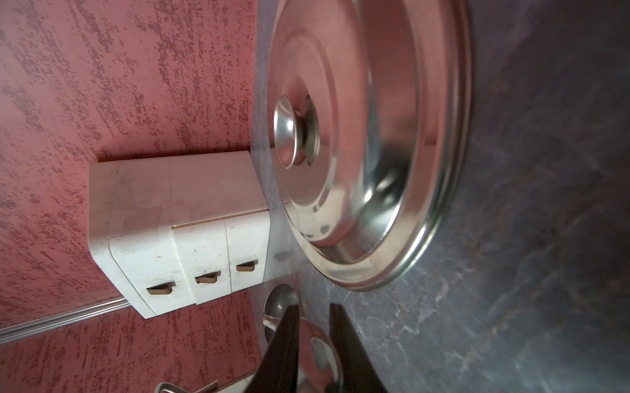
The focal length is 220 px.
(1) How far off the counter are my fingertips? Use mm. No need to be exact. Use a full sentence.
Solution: To bring its tips level with the counter, the hand must descend 62 millimeters.
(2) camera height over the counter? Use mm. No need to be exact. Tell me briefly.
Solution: The camera is 95 millimeters above the counter.
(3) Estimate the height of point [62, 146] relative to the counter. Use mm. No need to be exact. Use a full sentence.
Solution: Relative to the counter, the height of point [62, 146] is 304 millimeters.
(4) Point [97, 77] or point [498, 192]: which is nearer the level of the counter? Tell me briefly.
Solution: Of point [97, 77] and point [498, 192], point [498, 192] is lower.
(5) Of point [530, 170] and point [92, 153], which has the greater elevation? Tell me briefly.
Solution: Of point [530, 170] and point [92, 153], point [92, 153] is higher.
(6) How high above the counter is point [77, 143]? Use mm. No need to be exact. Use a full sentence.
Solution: Relative to the counter, the height of point [77, 143] is 284 millimeters.
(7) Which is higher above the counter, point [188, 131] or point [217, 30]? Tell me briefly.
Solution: The one that's higher is point [188, 131].
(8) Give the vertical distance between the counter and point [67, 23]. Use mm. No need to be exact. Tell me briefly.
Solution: Point [67, 23] is 224 millimeters above the counter.
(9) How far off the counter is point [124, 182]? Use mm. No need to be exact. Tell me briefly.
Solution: Point [124, 182] is 221 millimeters above the counter.
